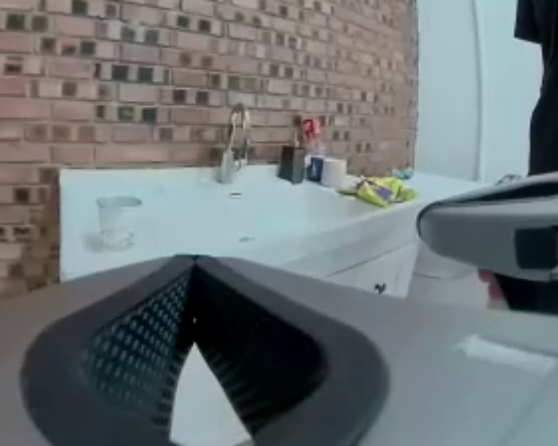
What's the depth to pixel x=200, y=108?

88.1 cm

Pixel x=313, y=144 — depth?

112.2 cm

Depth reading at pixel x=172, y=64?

76.9 cm

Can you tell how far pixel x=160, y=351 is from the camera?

9.1 cm

